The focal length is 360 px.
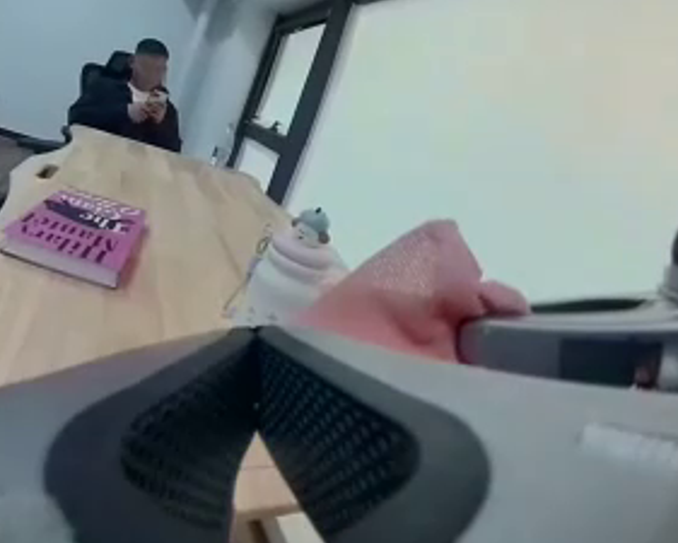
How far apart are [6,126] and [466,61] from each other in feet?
11.92

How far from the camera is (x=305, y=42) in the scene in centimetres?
187.5

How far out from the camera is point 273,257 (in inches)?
13.76

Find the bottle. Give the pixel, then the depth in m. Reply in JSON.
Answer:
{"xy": [295, 264], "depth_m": 0.342}

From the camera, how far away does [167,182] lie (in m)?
0.92

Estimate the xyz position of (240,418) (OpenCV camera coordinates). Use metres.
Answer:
(-0.028, 0.046, 0.113)

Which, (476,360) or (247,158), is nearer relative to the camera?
(476,360)

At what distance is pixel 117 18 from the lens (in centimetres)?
224.8

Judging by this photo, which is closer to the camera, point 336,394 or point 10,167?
point 336,394

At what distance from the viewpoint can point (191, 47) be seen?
2355mm

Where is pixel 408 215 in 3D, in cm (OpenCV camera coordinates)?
(23.7, -17.8, 125.2)

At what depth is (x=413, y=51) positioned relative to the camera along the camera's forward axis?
1.23 m

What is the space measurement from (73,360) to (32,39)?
3501 mm

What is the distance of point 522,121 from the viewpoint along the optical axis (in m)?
0.93

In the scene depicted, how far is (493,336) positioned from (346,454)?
11.1 centimetres

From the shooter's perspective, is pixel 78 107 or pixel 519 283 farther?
pixel 78 107

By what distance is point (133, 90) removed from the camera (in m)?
1.40

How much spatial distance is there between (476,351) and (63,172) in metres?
0.83

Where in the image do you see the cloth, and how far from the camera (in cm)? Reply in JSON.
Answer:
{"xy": [421, 288], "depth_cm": 18.6}
